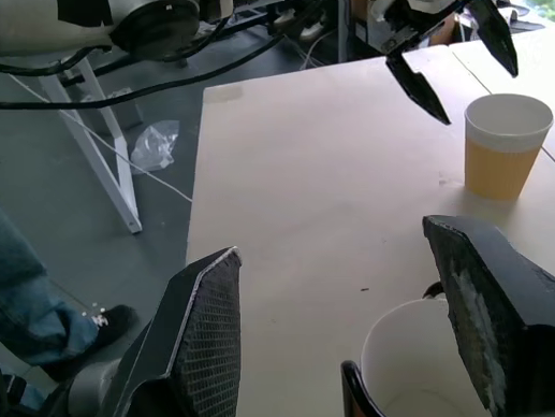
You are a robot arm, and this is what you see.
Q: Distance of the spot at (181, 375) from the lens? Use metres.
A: Around 0.063 m
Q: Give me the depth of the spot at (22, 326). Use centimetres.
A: Around 101.6 cm
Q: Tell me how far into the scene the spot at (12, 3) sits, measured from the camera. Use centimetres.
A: Around 26.1 cm
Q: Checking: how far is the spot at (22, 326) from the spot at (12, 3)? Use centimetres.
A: Around 96.8 cm
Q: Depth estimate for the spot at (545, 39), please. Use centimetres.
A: Around 68.7 cm
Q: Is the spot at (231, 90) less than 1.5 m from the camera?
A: Yes
